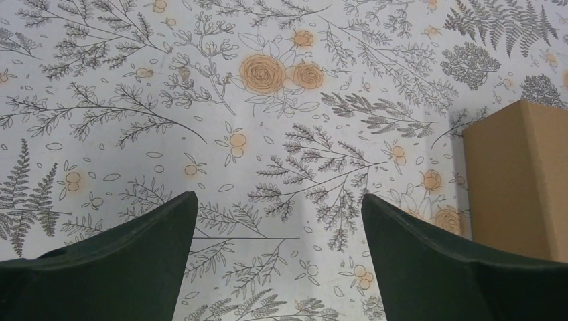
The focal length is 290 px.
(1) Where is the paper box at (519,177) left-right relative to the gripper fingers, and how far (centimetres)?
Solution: right 17.5 cm
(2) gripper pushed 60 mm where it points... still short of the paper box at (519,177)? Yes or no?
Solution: no
